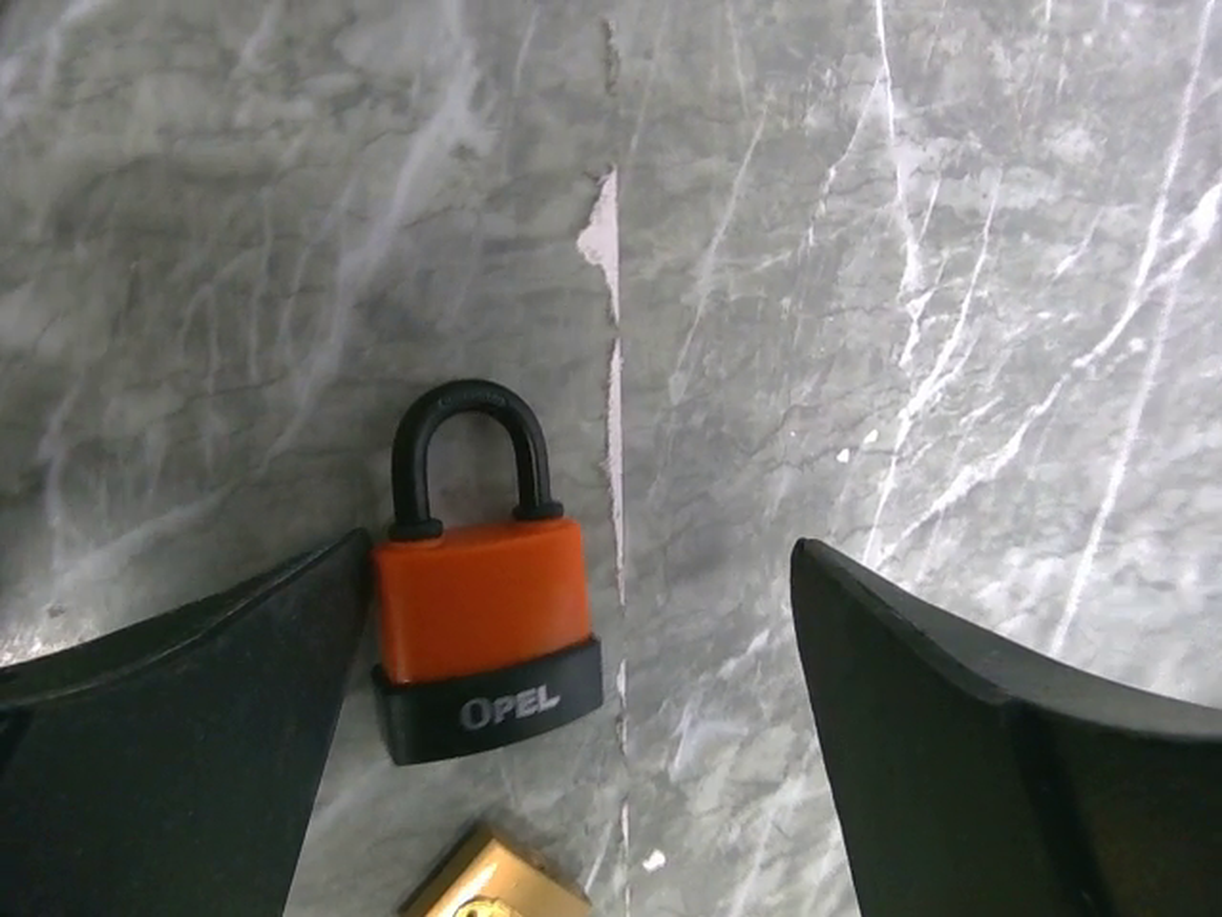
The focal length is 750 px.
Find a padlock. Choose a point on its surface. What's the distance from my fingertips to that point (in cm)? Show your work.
Where the fingertips would meet: at (578, 552), depth ≈ 14.9 cm
Padlock: at (489, 644), depth ≈ 14.6 cm
Forward = object depth − fingertip depth = 14.6 − 14.9 = -0.3 cm
Right of the fingertips ≈ -1.7 cm
Down from the fingertips ≈ 1.8 cm
Straight-line distance = √(forward² + right² + down²) = √((-0.3)² + (-1.7)² + 1.8²) = 2.5 cm
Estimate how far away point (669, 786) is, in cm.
19.9
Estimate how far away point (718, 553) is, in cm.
19.3
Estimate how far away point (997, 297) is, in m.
0.221
